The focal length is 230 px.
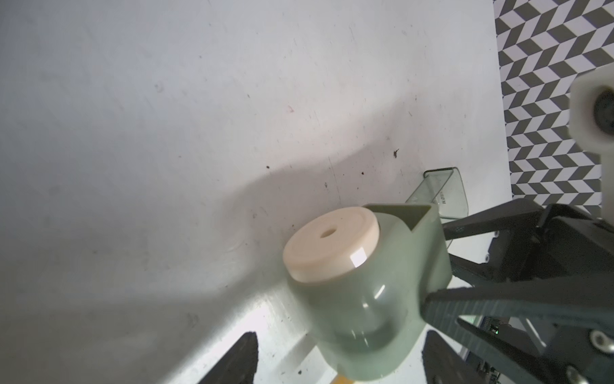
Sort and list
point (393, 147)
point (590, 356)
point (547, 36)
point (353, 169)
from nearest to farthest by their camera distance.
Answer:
point (590, 356), point (353, 169), point (393, 147), point (547, 36)

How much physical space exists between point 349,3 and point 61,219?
0.205 m

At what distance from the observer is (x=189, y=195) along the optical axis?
0.352 feet

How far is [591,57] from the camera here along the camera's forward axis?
0.358 m

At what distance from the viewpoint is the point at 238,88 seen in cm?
12.2

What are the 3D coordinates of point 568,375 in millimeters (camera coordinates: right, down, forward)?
(117, 76, 89)

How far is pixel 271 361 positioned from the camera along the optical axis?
0.427ft

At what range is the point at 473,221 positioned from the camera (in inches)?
5.77

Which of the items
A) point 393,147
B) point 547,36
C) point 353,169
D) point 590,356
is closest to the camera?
point 590,356

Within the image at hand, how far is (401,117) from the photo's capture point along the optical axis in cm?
21.6

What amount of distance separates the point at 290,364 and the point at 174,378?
64 millimetres

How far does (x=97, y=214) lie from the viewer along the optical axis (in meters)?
0.090

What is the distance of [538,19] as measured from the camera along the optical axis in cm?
38.3

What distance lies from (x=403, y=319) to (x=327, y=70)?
0.151 m

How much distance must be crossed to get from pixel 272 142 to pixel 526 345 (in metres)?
0.167

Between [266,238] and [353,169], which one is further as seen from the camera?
[353,169]

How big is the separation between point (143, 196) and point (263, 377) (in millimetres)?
110

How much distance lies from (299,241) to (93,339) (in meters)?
0.088

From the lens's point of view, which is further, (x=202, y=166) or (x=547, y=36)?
(x=547, y=36)

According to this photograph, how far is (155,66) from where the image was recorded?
0.102 metres

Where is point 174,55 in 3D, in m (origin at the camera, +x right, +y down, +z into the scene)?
(-0.057, -0.055, 0.106)

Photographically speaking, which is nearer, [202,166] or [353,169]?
[202,166]

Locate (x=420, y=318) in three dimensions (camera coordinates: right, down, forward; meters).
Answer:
(0.062, 0.065, 0.118)
